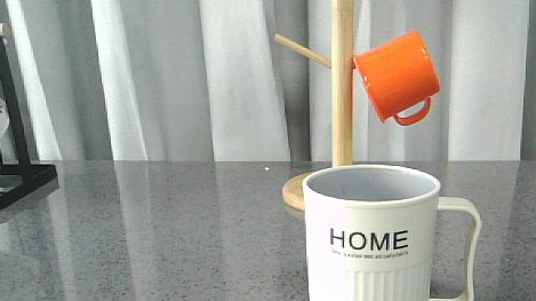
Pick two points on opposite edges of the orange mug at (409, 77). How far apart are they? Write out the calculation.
Actual size ≈ 6.6 cm
Edges: (369, 95), (433, 68)
Size in pixels = √((433 − 369)² + (95 − 68)²) = 69 px
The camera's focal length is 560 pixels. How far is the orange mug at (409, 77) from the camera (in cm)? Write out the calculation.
Depth = focal length × actual size ÷ size in pixels = 560 × 6.6 ÷ 69 = 53.6 cm
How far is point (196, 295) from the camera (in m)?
0.406
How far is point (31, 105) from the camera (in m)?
0.741
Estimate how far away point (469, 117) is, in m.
0.724
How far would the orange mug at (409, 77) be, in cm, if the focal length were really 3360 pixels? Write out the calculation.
Depth = focal length × actual size ÷ size in pixels = 3360 × 6.6 ÷ 69 = 321.4 cm
